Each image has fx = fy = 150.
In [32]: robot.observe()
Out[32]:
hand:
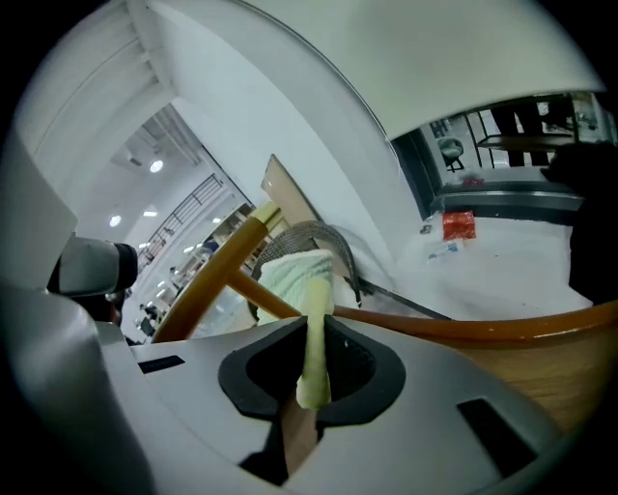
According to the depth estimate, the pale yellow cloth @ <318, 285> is 0.111 m from the camera.
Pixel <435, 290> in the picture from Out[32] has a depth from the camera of 0.371 m.
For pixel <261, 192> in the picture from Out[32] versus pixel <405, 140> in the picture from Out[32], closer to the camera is pixel <405, 140> in the picture from Out[32].
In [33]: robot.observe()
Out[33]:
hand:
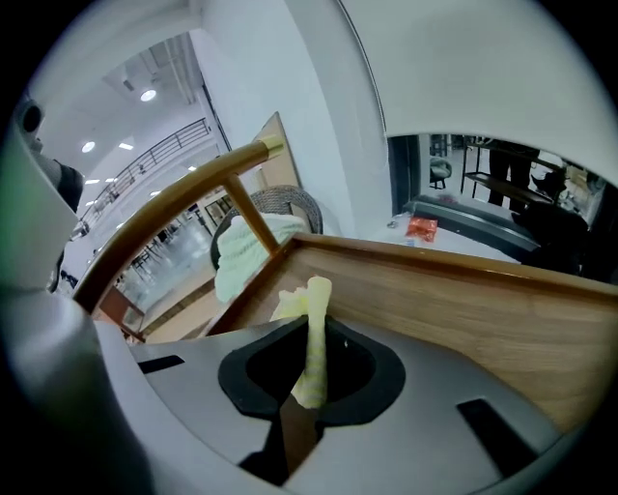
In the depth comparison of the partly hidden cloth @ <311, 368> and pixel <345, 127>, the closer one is the partly hidden cloth @ <311, 368>.
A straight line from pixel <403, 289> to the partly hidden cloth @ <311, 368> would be 0.092 m long.
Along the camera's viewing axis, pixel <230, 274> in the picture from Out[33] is 0.476 m out.
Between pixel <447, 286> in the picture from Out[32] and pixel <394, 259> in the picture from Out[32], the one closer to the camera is pixel <447, 286> in the picture from Out[32].
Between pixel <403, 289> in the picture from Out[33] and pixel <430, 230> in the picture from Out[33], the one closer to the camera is pixel <403, 289> in the picture from Out[33].
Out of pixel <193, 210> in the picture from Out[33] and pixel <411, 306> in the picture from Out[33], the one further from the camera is pixel <193, 210> in the picture from Out[33].
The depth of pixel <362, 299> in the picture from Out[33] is 0.112 m.
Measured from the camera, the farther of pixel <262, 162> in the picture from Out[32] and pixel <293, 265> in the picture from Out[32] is pixel <262, 162> in the picture from Out[32].
